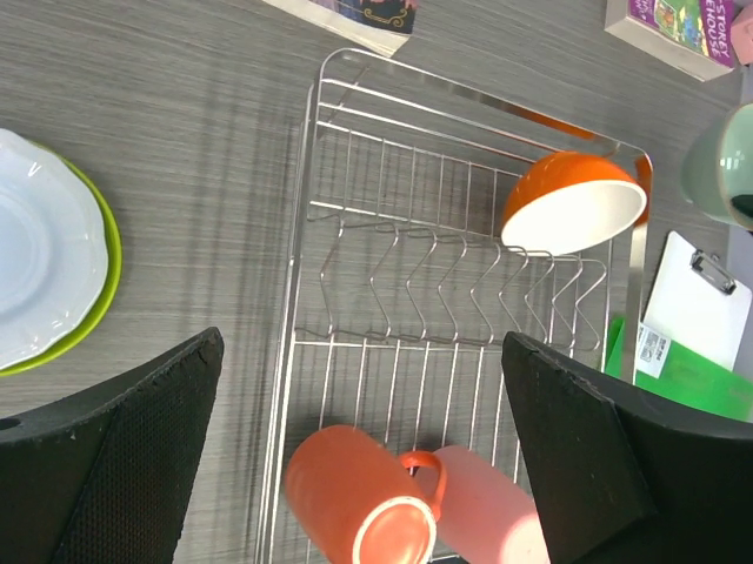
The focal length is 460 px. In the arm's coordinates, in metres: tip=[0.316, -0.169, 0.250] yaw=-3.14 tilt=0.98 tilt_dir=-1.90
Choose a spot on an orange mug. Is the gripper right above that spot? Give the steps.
Orange mug: at (353, 494)
Spot straight below the gripper: (237, 314)
Gap right in the picture ≈ 0.050 m
Gap up in the picture ≈ -0.106 m
Picture right, in the arm's axes = (cos(yaw), sin(yaw)) = (cos(-3.14), sin(-3.14)) = (-1.000, -0.002)
Picture up, in the arm's axes = (-sin(yaw), cos(yaw)) = (0.002, -1.000)
Move = gap right * picture right + gap up * picture up = 0.050 * (-1.000, -0.002) + (-0.106) * (0.002, -1.000) = (-0.050, 0.106) m
Target = tip + move = (0.316, -0.169) + (-0.050, 0.106) = (0.266, -0.063) m
Length of the move = sqrt((-0.050)^2 + 0.106^2) = 0.117 m
Lined up (within 0.02 m)? 0.117 >= 0.02, so no
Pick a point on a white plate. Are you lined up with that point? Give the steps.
White plate: at (37, 270)
Spot straight below the gripper: (237, 314)
Gap right in the picture ≈ -0.126 m
Gap up in the picture ≈ 0.030 m
Picture right, in the arm's axes = (cos(yaw), sin(yaw)) = (cos(-3.14), sin(-3.14)) = (-1.000, -0.002)
Picture up, in the arm's axes = (-sin(yaw), cos(yaw)) = (0.002, -1.000)
Move = gap right * picture right + gap up * picture up = -0.126 * (-1.000, -0.002) + 0.030 * (0.002, -1.000) = (0.126, -0.030) m
Target = tip + move = (0.316, -0.169) + (0.126, -0.030) = (0.442, -0.199) m
Length of the move = sqrt(0.126^2 + (-0.030)^2) = 0.130 m
Lined up (within 0.02 m)? 0.130 >= 0.02, so no
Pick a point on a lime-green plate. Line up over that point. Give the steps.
Lime-green plate: at (114, 248)
Spot straight below the gripper: (237, 314)
Gap right in the picture ≈ -0.083 m
Gap up in the picture ≈ 0.046 m
Picture right, in the arm's axes = (cos(yaw), sin(yaw)) = (cos(-3.14), sin(-3.14)) = (-1.000, -0.002)
Picture up, in the arm's axes = (-sin(yaw), cos(yaw)) = (0.002, -1.000)
Move = gap right * picture right + gap up * picture up = -0.083 * (-1.000, -0.002) + 0.046 * (0.002, -1.000) = (0.083, -0.046) m
Target = tip + move = (0.316, -0.169) + (0.083, -0.046) = (0.399, -0.215) m
Length of the move = sqrt(0.083^2 + (-0.046)^2) = 0.095 m
Lined up before moving (within 0.02 m)? 0.095 >= 0.02, so no
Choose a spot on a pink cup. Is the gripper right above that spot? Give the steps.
Pink cup: at (488, 511)
Spot straight below the gripper: (237, 314)
Gap right in the picture ≈ 0.158 m
Gap up in the picture ≈ -0.140 m
Picture right, in the arm's axes = (cos(yaw), sin(yaw)) = (cos(-3.14), sin(-3.14)) = (-1.000, -0.002)
Picture up, in the arm's axes = (-sin(yaw), cos(yaw)) = (0.002, -1.000)
Move = gap right * picture right + gap up * picture up = 0.158 * (-1.000, -0.002) + (-0.140) * (0.002, -1.000) = (-0.158, 0.140) m
Target = tip + move = (0.316, -0.169) + (-0.158, 0.140) = (0.158, -0.029) m
Length of the move = sqrt((-0.158)^2 + 0.140^2) = 0.211 m
Lined up (within 0.02 m)? 0.211 >= 0.02, so no
